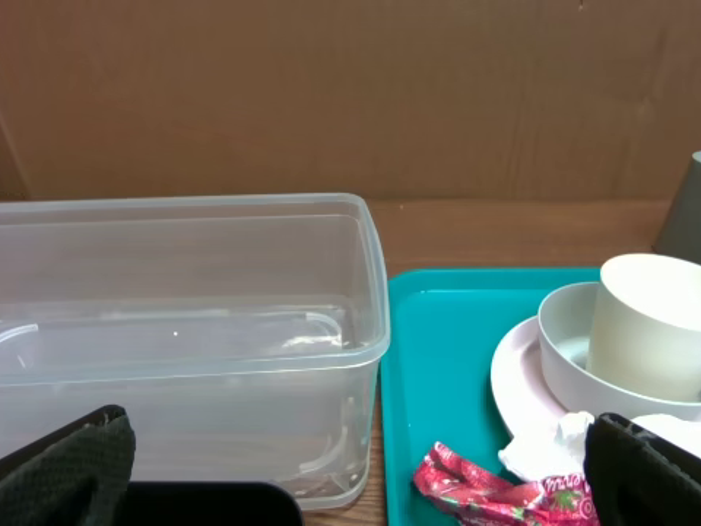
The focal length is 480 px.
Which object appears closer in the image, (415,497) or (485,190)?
(415,497)

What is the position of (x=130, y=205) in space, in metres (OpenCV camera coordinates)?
(-0.163, -0.043, 0.356)

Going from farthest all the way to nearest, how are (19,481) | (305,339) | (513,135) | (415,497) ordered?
(513,135) → (305,339) → (415,497) → (19,481)

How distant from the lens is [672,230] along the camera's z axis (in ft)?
1.545

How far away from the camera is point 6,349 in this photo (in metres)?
0.368

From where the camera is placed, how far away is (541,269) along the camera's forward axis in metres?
0.428

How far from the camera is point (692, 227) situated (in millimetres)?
442

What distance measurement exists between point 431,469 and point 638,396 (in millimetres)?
118

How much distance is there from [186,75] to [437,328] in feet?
1.359

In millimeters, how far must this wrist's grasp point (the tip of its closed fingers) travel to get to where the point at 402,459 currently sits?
192

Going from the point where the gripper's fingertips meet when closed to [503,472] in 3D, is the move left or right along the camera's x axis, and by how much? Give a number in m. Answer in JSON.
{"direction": "right", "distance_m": 0.086}

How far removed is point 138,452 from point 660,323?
282 millimetres

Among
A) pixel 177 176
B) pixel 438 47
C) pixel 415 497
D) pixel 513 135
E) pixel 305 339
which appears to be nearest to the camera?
pixel 415 497

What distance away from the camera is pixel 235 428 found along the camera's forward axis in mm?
246

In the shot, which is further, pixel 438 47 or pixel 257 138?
pixel 257 138

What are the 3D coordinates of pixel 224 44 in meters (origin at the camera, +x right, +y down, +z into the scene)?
(-0.142, -0.246, 0.536)

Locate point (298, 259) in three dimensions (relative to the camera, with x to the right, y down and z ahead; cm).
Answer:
(-4.2, -0.3, 39.1)

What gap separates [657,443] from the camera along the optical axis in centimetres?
7.6

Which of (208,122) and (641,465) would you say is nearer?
(641,465)

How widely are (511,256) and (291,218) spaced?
24.0 centimetres

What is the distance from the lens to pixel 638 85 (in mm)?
538

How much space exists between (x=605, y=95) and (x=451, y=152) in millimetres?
187

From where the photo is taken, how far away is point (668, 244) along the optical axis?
47.4 cm

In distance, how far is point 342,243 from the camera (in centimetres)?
37.5

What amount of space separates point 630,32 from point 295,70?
0.374 metres

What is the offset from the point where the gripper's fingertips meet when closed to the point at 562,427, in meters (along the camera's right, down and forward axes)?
(0.108, 0.050, 0.144)

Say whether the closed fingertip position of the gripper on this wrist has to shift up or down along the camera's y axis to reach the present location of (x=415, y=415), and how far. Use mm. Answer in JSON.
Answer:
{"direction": "down", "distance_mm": 64}
